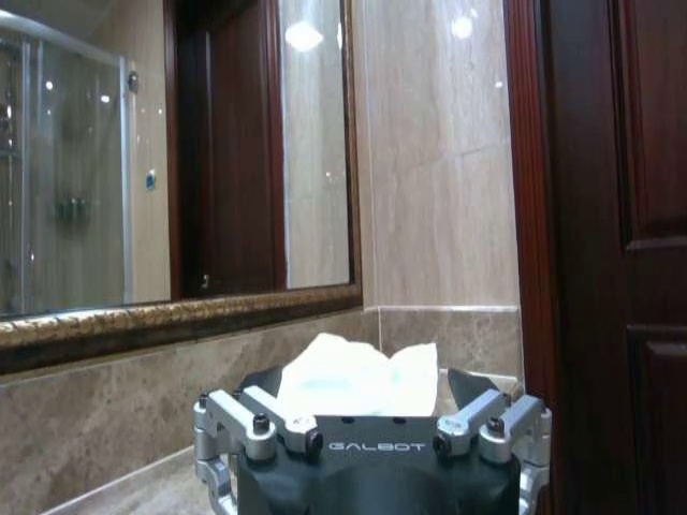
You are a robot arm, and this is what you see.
Tell me the distance from the viewpoint to the spot at pixel 61,297.
Answer:
181.7 cm
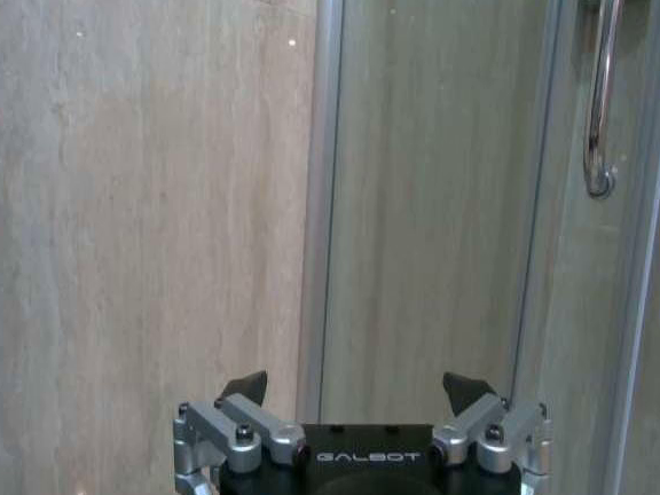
Tell me the distance from the viewpoint to the spot at pixel 110,38.
Answer:
49.1 cm
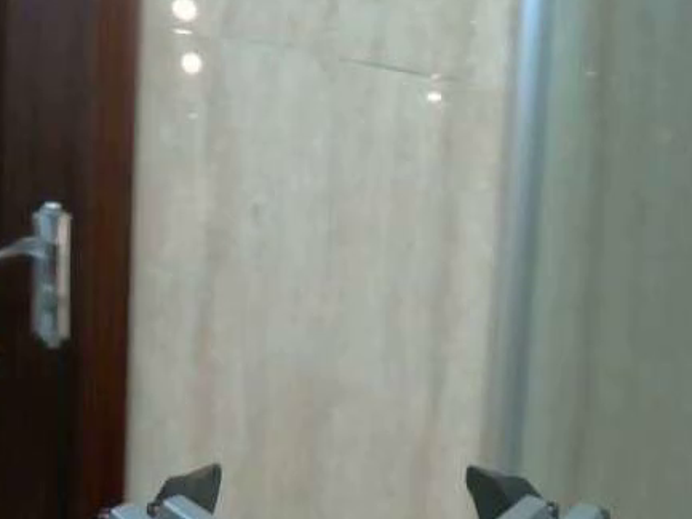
Tell me the distance from the viewpoint to the spot at pixel 5,163.
Answer:
68.5 cm
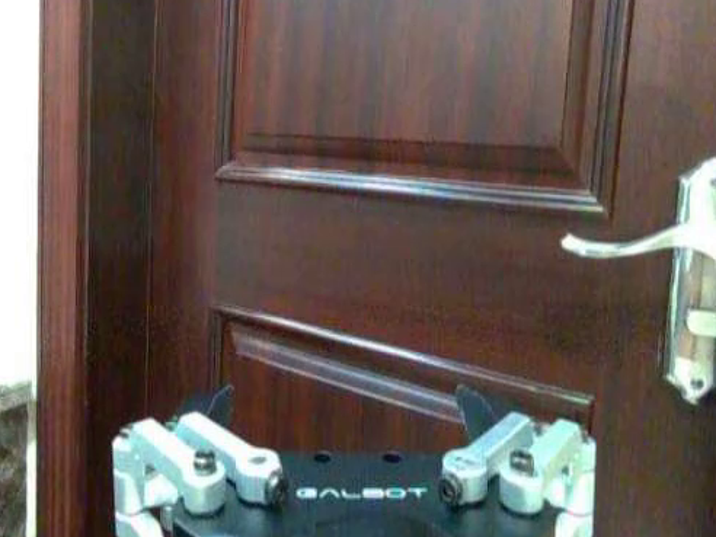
Tell me the distance from the viewpoint to the spot at pixel 498,188.
Answer:
47.4 cm
